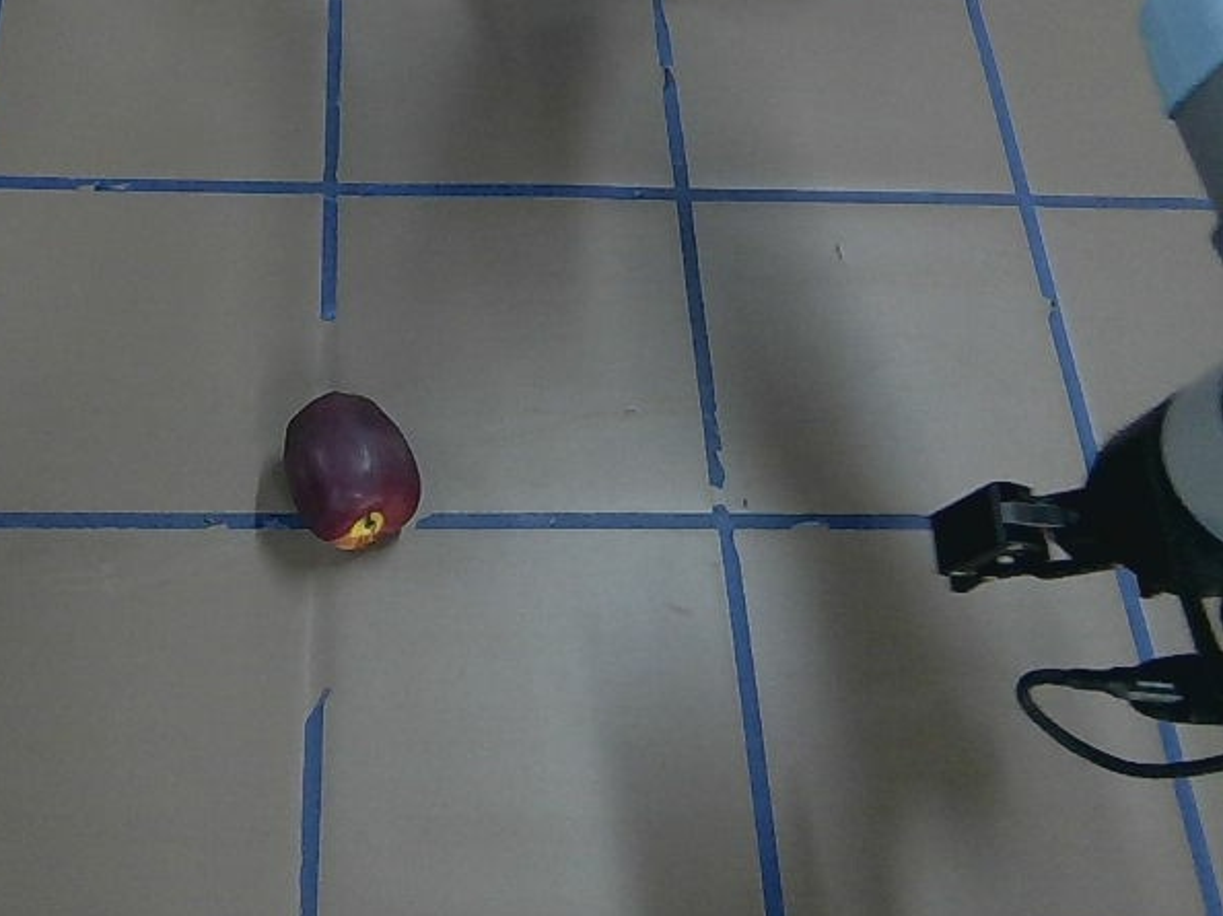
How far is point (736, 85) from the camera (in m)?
1.034
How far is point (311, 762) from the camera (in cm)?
78.3
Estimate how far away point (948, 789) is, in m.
0.793
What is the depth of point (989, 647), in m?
0.834
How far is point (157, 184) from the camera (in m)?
0.969
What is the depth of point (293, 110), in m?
1.000
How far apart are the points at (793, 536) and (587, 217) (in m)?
0.251
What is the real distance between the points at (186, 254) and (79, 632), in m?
0.256
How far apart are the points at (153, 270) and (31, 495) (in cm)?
16.8
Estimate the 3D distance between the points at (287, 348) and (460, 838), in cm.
31.1
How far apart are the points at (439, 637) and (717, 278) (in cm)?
30.6
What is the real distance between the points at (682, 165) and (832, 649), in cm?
34.2
